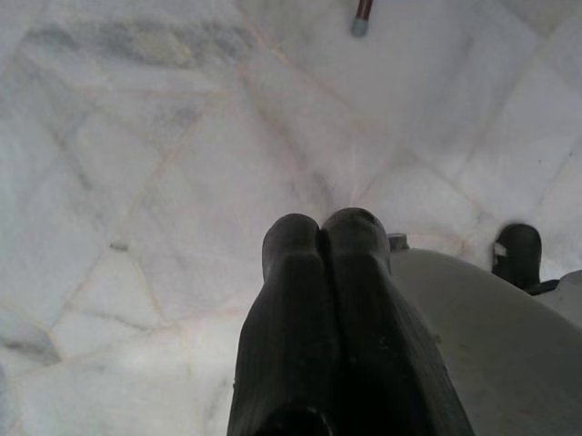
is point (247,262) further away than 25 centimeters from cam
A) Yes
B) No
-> A)
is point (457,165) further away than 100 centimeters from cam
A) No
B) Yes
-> A)
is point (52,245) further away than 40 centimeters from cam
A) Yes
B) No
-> A)
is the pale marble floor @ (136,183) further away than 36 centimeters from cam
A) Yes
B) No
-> A)
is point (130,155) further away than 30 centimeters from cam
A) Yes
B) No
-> A)
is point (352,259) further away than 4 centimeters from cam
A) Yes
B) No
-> A)
